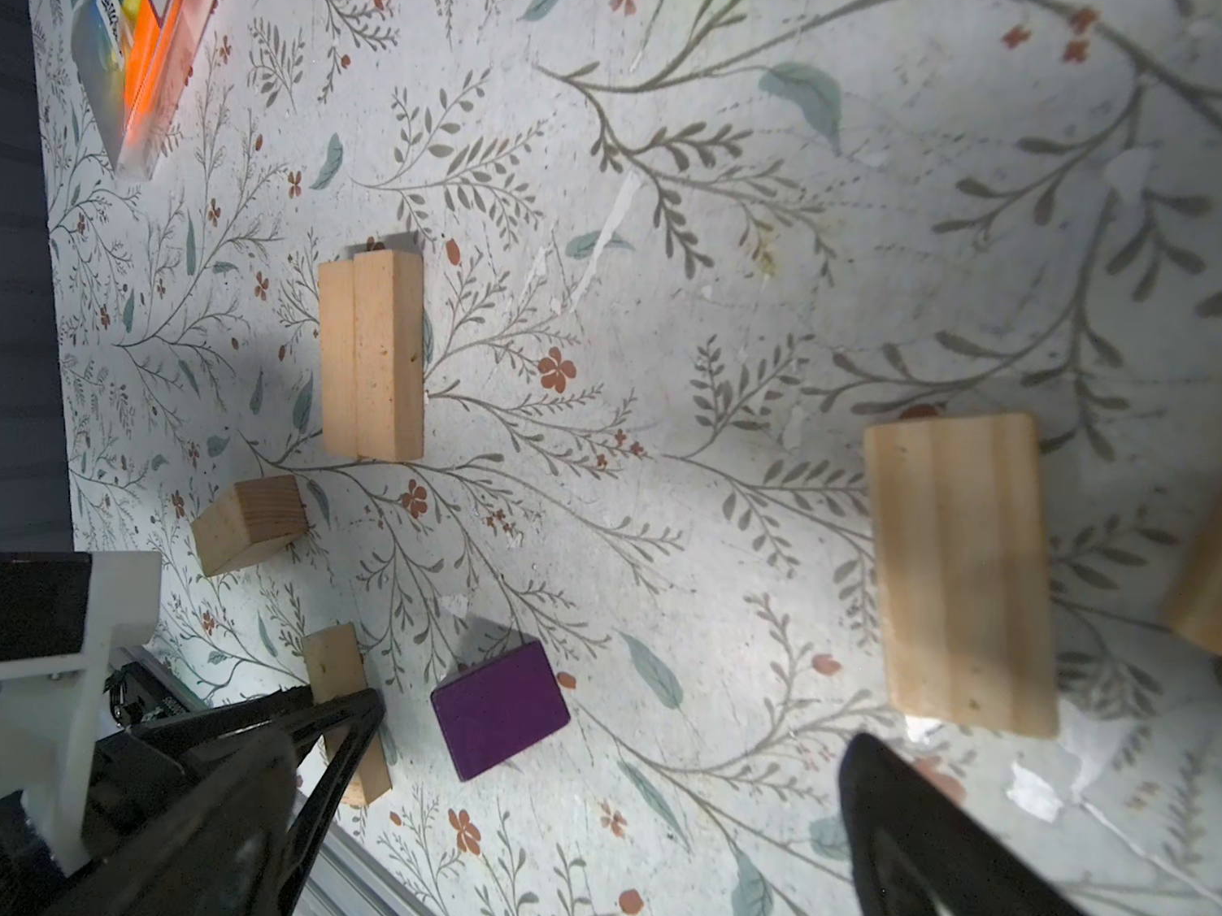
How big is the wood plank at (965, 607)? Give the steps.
True size: about 5.9 cm
Edges: (949, 418), (975, 725)
Size in pixels = sqrt((975 - 949)^2 + (725 - 418)^2) = 308 px
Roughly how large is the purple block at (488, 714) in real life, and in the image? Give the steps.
True size: about 4.1 cm
Edges: (444, 737), (556, 681)
Size in pixels = sqrt((556 - 444)^2 + (737 - 681)^2) = 125 px
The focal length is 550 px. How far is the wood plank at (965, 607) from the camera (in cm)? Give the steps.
Distance from the camera = focal length * true size / size in pixels = 550 * 5.9 / 308 = 10.5 cm
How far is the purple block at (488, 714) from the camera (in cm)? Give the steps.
Distance from the camera = focal length * true size / size in pixels = 550 * 4.1 / 125 = 18.0 cm
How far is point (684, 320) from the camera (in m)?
0.15
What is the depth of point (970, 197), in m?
0.12
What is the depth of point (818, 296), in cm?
13.4
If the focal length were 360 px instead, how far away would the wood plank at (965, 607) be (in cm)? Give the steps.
Distance from the camera = focal length * true size / size in pixels = 360 * 5.9 / 308 = 6.9 cm
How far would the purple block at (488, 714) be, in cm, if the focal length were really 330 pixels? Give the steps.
Distance from the camera = focal length * true size / size in pixels = 330 * 4.1 / 125 = 10.8 cm
